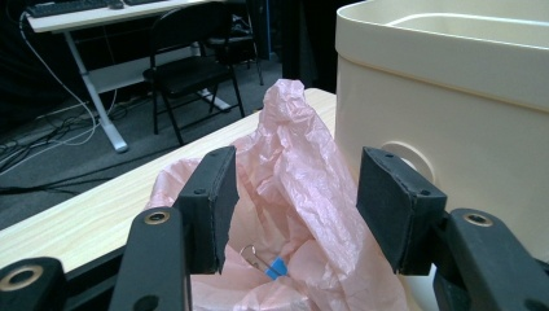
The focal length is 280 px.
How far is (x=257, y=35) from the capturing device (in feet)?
8.193

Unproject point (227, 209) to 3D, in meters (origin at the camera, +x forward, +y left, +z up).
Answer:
(0.091, 0.015, -0.017)

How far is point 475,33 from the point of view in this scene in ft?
0.774

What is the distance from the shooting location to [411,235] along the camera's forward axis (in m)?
0.076

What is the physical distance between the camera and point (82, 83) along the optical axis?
1889mm

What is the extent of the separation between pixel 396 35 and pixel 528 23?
0.159 metres

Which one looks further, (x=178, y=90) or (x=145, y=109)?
(x=145, y=109)

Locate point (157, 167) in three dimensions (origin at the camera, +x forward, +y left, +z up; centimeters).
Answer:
(54.3, 22.7, -2.4)

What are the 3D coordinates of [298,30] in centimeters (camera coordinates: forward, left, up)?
(167.0, -14.4, 74.6)

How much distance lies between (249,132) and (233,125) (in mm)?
52

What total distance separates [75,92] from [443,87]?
2.306m

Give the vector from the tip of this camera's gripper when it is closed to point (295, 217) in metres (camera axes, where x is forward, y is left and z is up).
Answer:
(0.124, -0.009, -0.044)

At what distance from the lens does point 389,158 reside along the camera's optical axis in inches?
3.81

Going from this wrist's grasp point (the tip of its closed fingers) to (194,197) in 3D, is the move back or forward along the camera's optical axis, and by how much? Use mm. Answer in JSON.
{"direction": "back", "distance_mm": 40}

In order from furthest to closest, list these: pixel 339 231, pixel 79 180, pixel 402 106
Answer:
1. pixel 79 180
2. pixel 339 231
3. pixel 402 106

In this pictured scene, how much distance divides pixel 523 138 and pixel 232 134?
21.64 inches

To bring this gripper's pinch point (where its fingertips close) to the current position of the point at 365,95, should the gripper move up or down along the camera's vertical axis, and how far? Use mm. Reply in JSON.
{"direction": "up", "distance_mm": 44}

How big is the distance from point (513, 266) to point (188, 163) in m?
0.315

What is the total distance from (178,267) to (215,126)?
187.8 centimetres

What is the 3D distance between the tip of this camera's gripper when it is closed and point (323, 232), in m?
0.080

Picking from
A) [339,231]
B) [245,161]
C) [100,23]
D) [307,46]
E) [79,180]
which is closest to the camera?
[339,231]

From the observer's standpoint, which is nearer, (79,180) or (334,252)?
(334,252)

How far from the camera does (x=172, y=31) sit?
4.129ft

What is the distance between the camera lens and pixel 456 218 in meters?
0.069

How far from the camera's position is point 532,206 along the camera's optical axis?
132 mm

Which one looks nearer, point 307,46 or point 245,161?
point 245,161

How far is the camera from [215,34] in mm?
1477
